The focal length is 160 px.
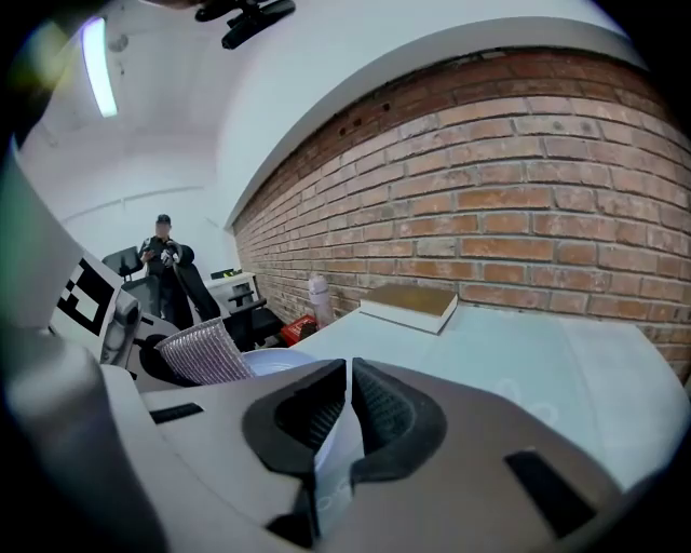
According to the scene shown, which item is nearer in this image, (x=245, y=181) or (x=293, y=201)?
(x=293, y=201)

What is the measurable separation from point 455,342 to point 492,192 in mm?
355

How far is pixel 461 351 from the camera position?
237 mm

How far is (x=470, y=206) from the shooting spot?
0.33 metres

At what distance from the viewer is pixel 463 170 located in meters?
0.32

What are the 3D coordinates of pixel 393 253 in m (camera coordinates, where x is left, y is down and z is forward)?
(-0.141, -0.067, 0.510)

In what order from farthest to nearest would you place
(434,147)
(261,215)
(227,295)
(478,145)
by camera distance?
(227,295), (261,215), (434,147), (478,145)

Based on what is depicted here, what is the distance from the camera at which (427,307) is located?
33.2 cm

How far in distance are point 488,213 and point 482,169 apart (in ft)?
0.36

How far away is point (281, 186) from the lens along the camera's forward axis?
0.88m

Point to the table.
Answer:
[560,355]

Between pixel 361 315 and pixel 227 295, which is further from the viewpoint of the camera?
pixel 227 295

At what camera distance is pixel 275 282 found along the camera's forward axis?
4.045ft

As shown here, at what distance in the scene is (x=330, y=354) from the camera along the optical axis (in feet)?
0.95

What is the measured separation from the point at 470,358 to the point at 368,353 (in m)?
0.18

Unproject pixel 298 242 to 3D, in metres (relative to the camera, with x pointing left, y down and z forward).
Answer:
(0.286, -0.176, 0.872)

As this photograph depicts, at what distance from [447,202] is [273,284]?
130.8cm

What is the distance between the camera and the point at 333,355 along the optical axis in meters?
0.29
